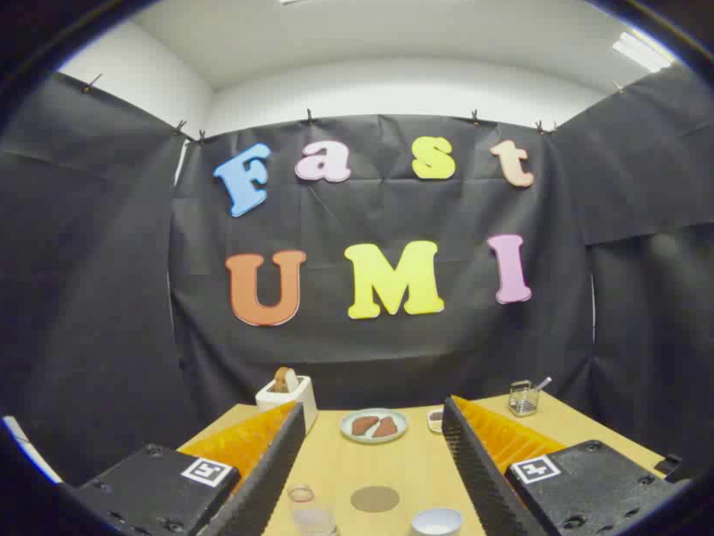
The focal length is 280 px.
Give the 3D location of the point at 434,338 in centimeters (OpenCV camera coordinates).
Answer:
(27.4, 28.1, 94.5)

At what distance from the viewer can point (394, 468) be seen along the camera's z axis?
1.501ft

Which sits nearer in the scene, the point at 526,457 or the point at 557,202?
the point at 526,457

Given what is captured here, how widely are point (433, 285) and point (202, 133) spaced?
4.688 ft

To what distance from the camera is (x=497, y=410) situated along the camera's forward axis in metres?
0.689

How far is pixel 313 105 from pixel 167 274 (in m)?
1.159

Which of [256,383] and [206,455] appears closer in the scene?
[206,455]

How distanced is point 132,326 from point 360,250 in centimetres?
91.8

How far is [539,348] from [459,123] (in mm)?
1221

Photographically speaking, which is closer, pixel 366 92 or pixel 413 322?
pixel 413 322

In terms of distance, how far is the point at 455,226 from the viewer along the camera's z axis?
41.04 inches

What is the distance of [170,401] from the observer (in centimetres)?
81.6

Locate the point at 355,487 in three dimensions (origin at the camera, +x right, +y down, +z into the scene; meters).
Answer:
(-0.011, 0.485, 0.392)

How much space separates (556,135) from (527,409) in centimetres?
148.3

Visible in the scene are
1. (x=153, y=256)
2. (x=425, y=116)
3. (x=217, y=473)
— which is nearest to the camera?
(x=217, y=473)

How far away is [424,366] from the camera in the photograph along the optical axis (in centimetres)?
92.4

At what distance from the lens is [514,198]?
1.054 m

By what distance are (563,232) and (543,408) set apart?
85.3 cm

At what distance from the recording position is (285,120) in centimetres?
121.2

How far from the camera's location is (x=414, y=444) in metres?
0.555

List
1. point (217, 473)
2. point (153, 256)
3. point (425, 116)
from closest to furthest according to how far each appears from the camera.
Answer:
point (217, 473), point (153, 256), point (425, 116)

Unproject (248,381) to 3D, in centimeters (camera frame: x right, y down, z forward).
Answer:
(-41.8, 48.1, 93.9)

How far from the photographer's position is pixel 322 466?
47.3 centimetres
